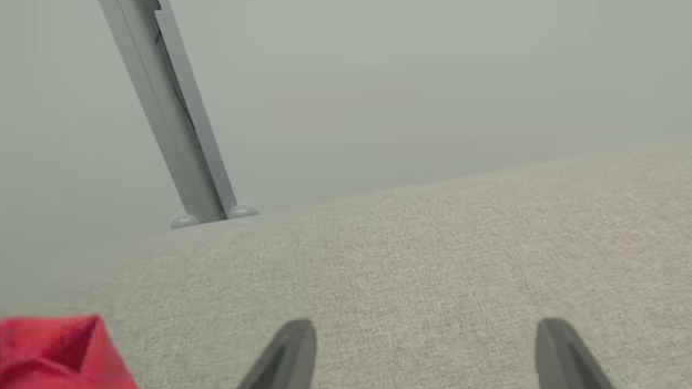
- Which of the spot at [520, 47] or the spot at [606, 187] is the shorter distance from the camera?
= spot at [606, 187]
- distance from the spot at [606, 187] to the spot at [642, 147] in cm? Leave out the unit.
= 8.5
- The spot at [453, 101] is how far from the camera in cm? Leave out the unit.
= 66.4
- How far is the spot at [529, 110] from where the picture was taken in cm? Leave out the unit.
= 66.7
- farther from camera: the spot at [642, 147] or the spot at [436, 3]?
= spot at [436, 3]
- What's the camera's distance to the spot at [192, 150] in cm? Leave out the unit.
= 69.4
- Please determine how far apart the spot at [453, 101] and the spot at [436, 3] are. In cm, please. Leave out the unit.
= 10.7
